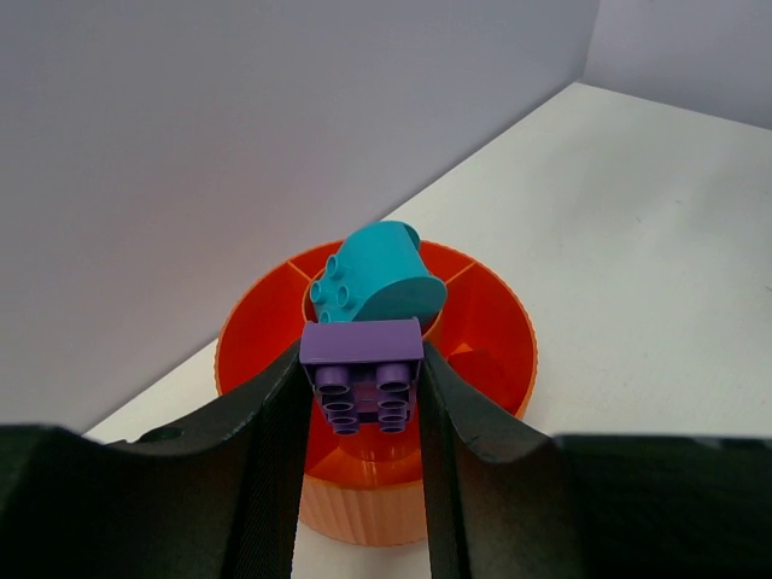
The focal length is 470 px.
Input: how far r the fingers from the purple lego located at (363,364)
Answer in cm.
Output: Roughly 3.0 cm.
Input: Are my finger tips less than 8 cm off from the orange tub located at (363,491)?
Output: Yep.
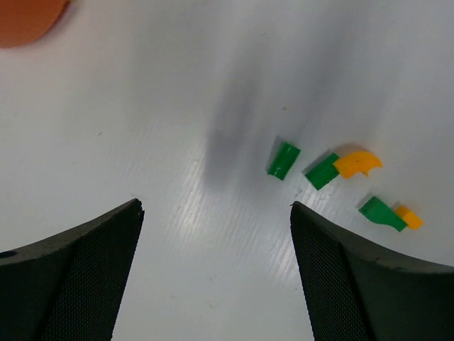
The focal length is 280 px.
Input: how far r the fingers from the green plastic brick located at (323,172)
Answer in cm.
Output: Roughly 12.4 cm.
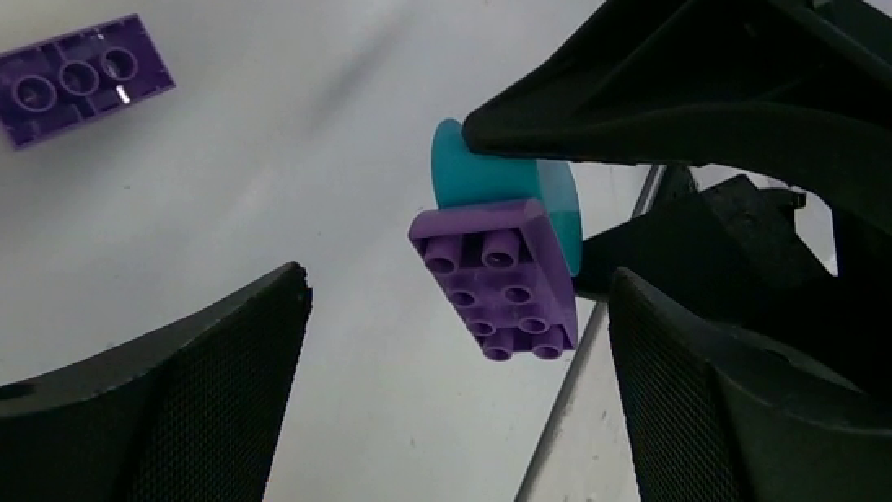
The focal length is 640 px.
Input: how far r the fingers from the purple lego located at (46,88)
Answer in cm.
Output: Roughly 17.6 cm.
